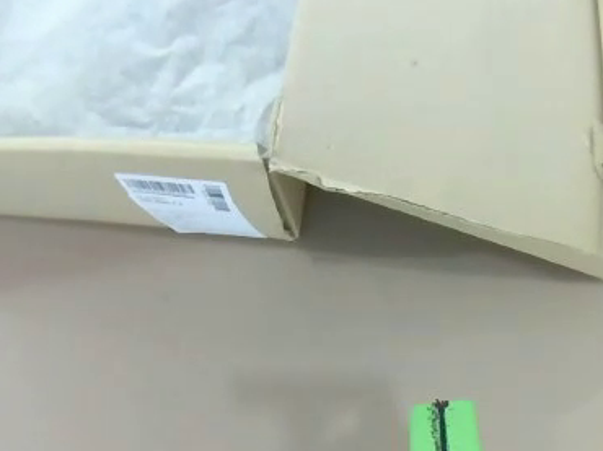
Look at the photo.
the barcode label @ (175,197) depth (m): 0.261
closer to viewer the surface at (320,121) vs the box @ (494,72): surface at (320,121)
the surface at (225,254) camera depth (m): 0.328
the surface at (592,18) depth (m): 0.353
